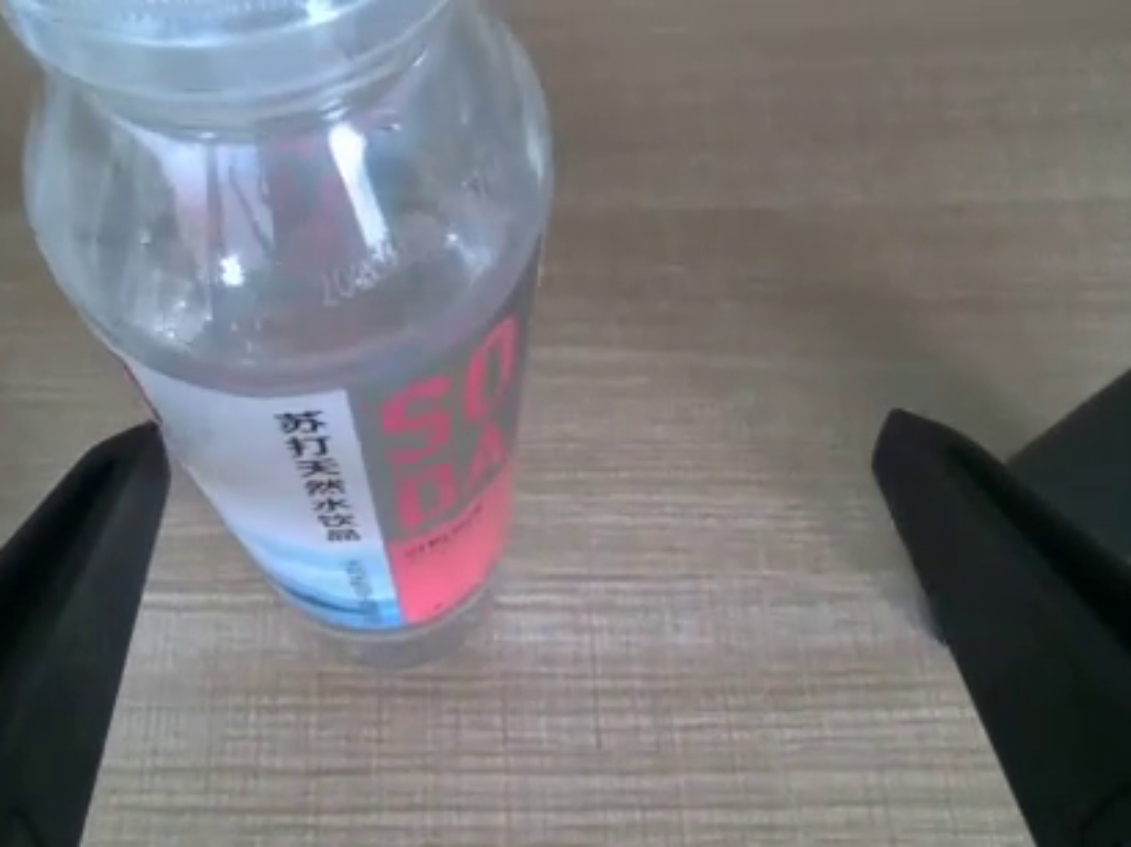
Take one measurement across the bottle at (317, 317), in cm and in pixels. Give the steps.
Real size ~ 4.7 cm
Edge pixels: (84, 317), (525, 317)
Size in pixels = 525 - 84 = 441 px
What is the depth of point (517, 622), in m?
0.232
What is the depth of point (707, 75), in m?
0.308
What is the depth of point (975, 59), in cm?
30.6
